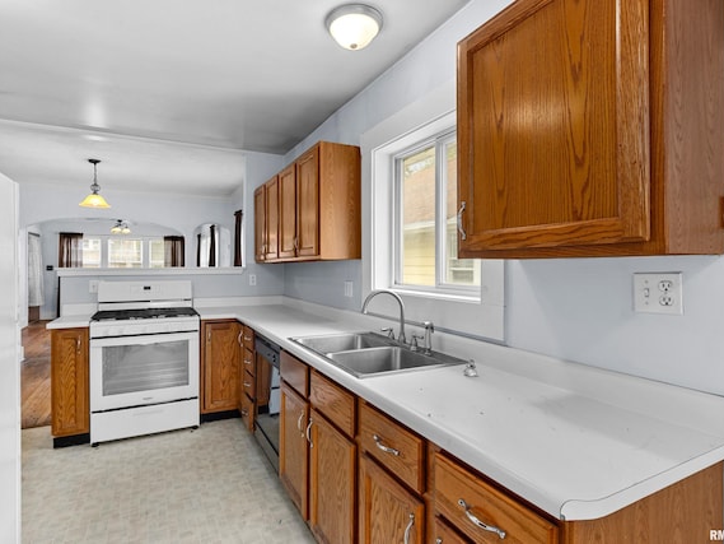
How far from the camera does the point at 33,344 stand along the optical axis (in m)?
6.07

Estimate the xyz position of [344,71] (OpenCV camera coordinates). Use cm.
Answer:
(-10, -113, 231)

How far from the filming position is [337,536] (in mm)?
1534

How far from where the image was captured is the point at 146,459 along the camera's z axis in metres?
2.60

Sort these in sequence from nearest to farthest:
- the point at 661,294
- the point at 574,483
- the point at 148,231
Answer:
the point at 574,483, the point at 661,294, the point at 148,231

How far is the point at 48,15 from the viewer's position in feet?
5.65

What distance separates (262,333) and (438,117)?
1.54m

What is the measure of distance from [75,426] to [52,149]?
261cm

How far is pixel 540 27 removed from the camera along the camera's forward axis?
3.43 ft

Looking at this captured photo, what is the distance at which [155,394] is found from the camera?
294 cm

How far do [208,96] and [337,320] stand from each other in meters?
1.69

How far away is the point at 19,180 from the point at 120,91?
3784 mm

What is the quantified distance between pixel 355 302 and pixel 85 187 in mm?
4832

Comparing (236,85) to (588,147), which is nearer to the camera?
(588,147)

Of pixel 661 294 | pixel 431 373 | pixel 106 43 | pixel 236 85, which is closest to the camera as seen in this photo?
pixel 661 294

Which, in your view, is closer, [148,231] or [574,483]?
[574,483]

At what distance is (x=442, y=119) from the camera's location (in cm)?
185

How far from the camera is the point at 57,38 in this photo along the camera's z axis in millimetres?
1896

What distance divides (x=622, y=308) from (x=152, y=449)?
2.90 m

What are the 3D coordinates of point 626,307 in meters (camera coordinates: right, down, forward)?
(0.74, 0.10, 1.19)

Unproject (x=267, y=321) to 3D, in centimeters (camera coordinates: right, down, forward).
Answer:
(-65, 34, 278)

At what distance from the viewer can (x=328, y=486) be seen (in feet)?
5.31

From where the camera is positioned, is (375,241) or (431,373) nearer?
(431,373)
